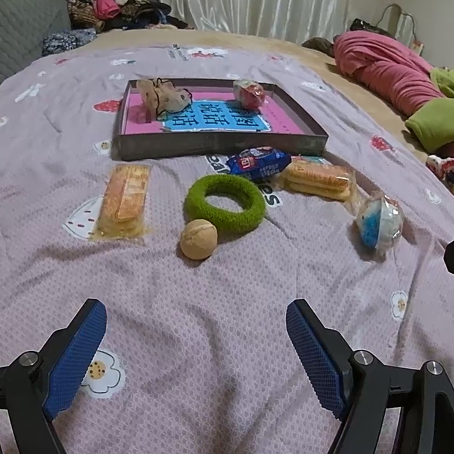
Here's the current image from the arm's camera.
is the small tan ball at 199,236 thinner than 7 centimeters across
yes

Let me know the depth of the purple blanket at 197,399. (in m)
0.142 meters

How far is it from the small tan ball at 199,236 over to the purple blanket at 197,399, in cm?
12.3 centimeters

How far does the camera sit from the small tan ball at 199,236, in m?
0.217 meters

